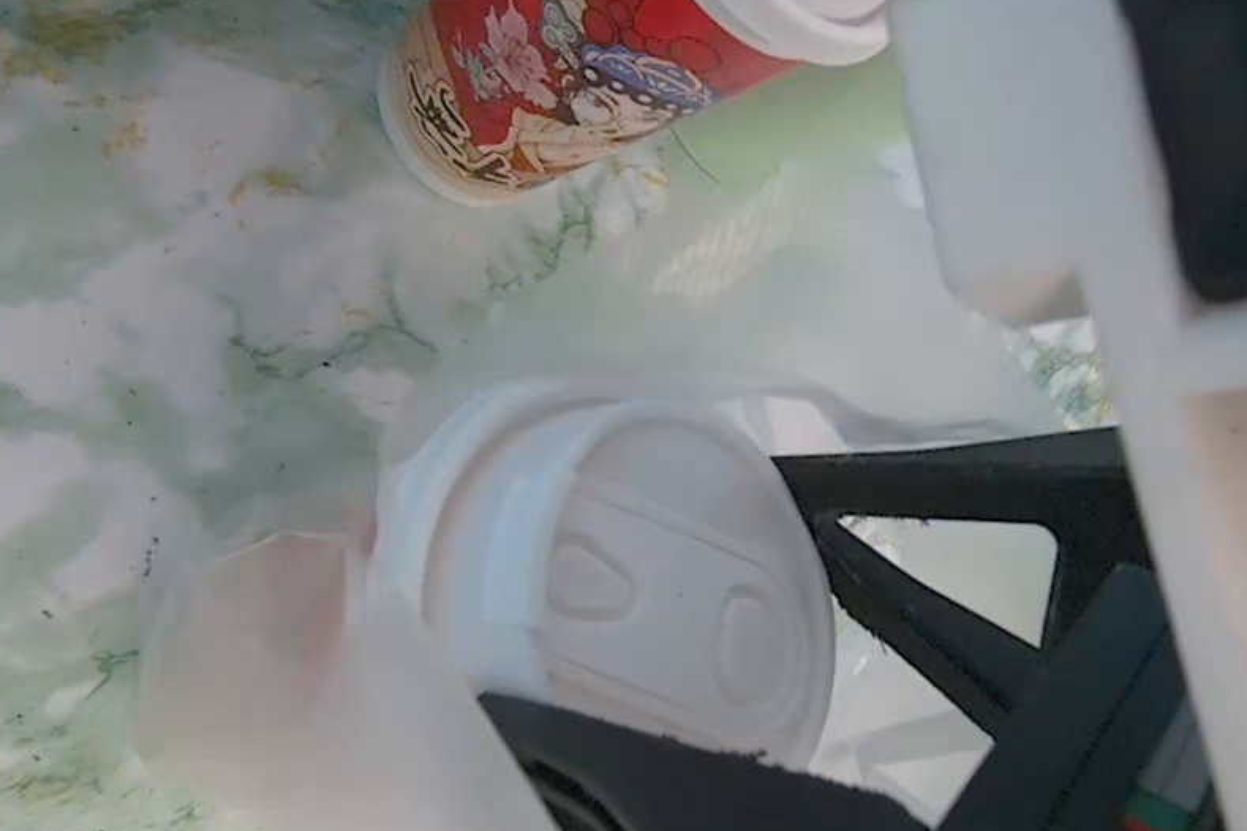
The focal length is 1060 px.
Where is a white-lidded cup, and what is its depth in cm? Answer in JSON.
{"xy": [595, 544], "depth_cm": 16.9}
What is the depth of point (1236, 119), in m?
0.074
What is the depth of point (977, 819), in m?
0.110
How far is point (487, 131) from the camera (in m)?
0.317
